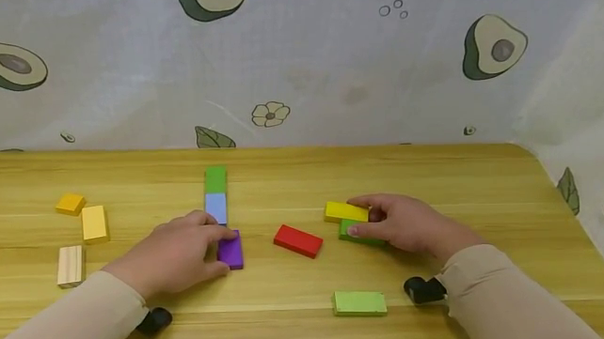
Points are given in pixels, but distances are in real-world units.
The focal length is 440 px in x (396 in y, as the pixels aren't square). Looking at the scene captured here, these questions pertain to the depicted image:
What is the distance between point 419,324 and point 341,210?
0.631 feet

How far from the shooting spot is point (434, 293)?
0.537 m

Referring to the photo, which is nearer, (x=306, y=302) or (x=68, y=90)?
(x=306, y=302)

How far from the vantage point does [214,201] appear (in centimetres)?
60.7

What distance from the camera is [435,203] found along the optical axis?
2.238 feet

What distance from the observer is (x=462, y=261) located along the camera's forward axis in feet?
1.540

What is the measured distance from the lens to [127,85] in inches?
22.96

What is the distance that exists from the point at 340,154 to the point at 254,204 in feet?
0.580

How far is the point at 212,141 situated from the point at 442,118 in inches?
14.04

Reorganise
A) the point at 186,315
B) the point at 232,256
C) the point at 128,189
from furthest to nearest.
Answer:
the point at 128,189
the point at 232,256
the point at 186,315

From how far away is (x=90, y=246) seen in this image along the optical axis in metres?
0.548

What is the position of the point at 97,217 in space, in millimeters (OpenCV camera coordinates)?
(-279, 71, 567)

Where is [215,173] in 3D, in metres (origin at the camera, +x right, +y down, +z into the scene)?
(-0.130, 0.007, 0.647)

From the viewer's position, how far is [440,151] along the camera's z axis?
2.449 ft

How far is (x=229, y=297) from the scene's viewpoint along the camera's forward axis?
51.9 cm

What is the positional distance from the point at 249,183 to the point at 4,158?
384mm

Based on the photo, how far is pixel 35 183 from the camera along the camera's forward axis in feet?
1.988

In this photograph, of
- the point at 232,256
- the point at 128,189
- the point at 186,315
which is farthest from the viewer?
the point at 128,189

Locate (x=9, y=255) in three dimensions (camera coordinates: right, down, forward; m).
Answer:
(-0.374, 0.121, 0.511)

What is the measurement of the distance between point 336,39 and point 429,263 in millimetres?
337

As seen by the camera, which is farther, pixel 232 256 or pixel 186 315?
pixel 232 256

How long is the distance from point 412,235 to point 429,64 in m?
0.262
